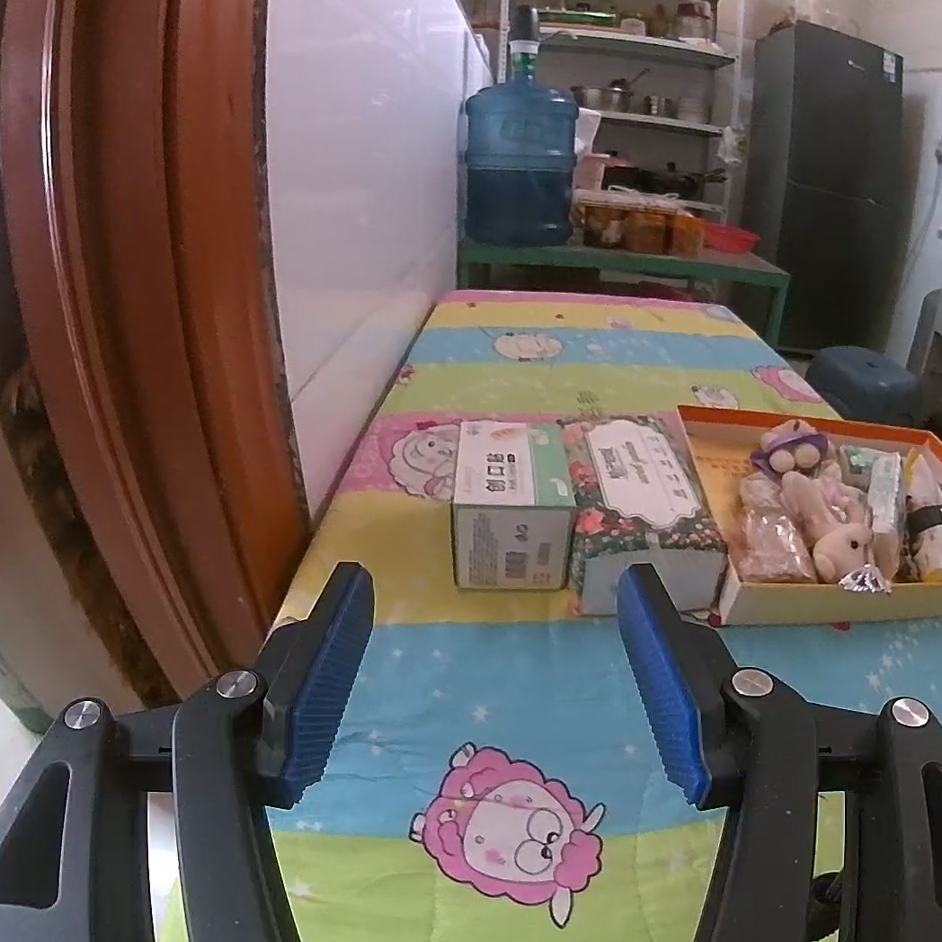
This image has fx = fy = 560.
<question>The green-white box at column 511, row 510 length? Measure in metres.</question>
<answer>roughly 0.11 metres</answer>
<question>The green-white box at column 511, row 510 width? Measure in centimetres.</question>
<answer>roughly 7 centimetres</answer>
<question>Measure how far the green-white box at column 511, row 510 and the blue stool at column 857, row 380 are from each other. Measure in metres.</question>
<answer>roughly 1.15 metres</answer>
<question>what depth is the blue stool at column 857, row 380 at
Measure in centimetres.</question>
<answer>roughly 109 centimetres</answer>
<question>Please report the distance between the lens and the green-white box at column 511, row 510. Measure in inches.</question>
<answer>roughly 12 inches</answer>
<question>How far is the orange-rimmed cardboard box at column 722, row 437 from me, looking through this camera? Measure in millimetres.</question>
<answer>roughly 484 millimetres</answer>
